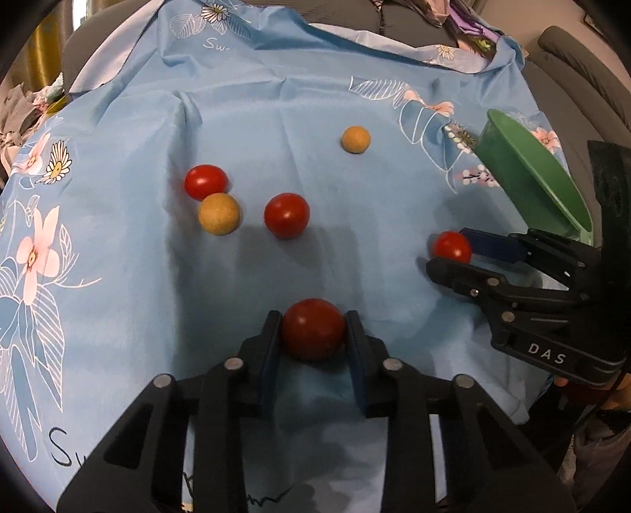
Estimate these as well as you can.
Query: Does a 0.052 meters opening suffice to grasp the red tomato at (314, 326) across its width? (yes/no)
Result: Yes.
